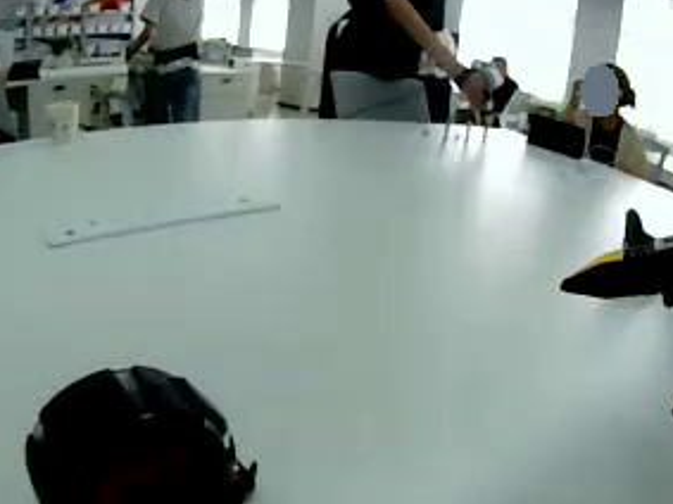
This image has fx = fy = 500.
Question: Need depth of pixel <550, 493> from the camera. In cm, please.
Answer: roughly 26.3 centimetres

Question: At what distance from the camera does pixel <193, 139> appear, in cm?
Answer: roughly 101.4 centimetres

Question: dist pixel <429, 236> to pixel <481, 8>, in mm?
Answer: roughly 5993 millimetres

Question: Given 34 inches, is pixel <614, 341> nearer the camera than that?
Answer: yes

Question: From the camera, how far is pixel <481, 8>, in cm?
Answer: roughly 554.2 centimetres

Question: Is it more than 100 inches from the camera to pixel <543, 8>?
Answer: yes

